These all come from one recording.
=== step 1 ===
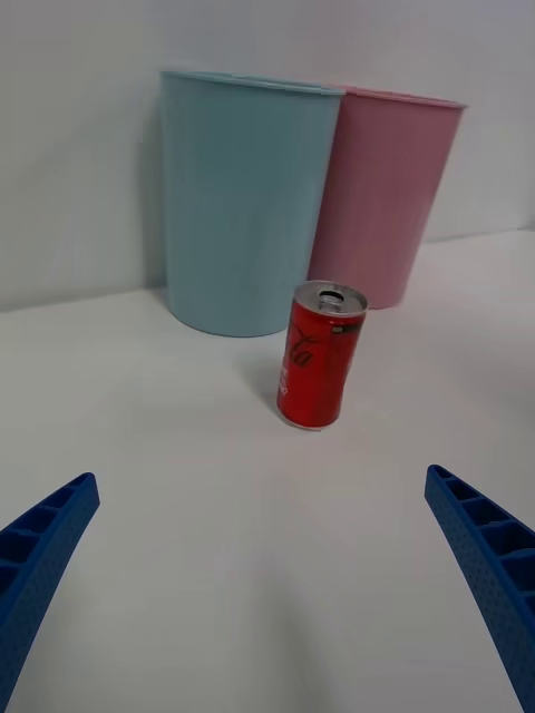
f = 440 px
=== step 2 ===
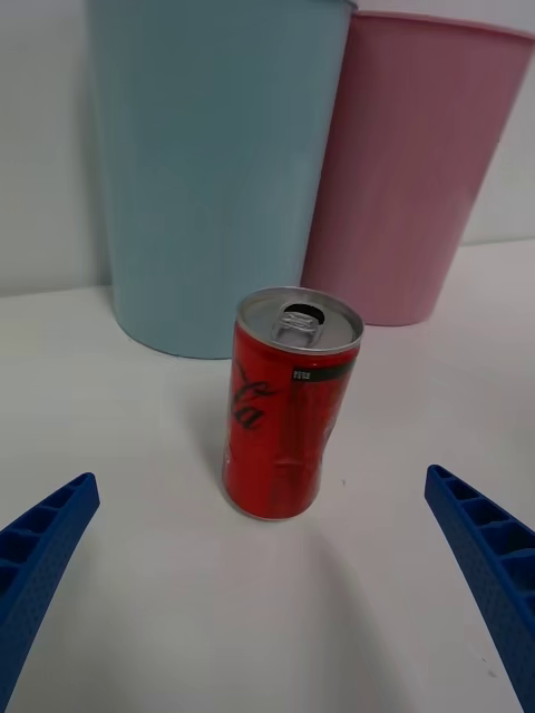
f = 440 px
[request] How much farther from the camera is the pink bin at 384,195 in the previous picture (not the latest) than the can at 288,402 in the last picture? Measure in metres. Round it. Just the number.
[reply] 0.28
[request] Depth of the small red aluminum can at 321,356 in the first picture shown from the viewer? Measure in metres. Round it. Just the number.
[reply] 0.30
